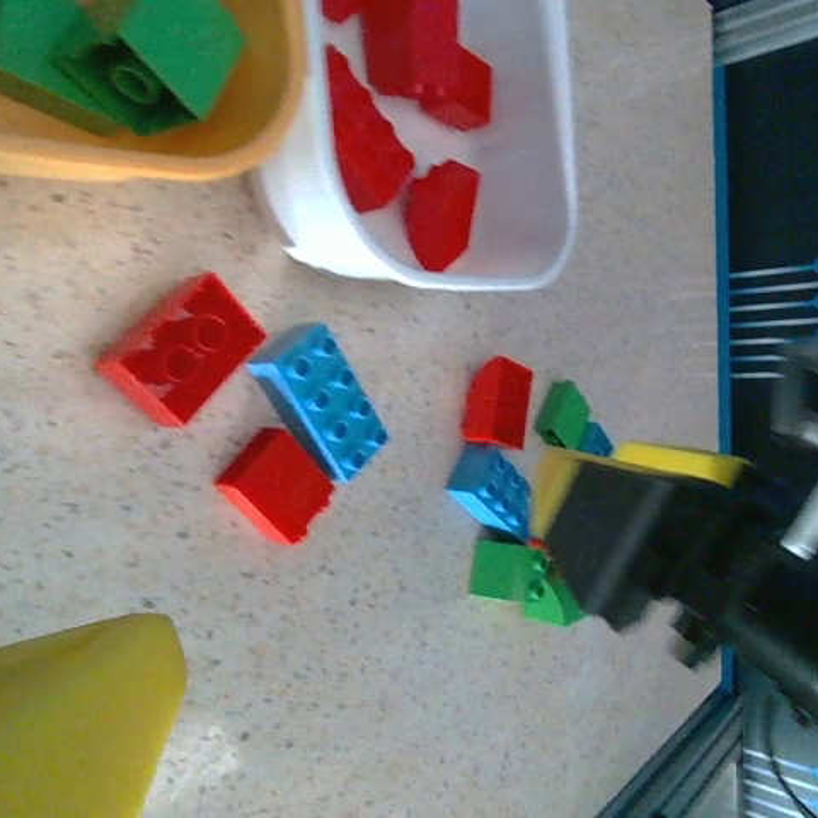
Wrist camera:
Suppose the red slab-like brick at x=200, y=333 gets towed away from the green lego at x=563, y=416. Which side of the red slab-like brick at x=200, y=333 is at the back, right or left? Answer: Right.
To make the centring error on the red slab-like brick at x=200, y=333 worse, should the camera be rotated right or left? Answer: Right.
